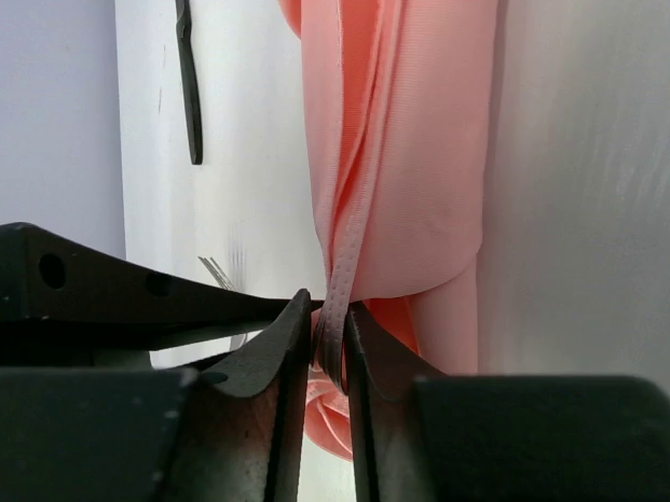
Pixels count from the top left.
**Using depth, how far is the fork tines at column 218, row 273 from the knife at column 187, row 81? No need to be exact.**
6 inches.

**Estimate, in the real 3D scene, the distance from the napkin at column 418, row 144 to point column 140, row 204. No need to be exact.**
18 inches.

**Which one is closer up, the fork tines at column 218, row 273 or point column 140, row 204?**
The fork tines at column 218, row 273.

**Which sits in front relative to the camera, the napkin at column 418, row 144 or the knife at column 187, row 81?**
The napkin.

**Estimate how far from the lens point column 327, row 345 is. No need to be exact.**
5 inches.

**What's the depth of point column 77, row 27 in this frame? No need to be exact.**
21 inches.

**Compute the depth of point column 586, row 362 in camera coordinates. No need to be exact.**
4 inches.

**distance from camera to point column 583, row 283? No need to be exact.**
4 inches.

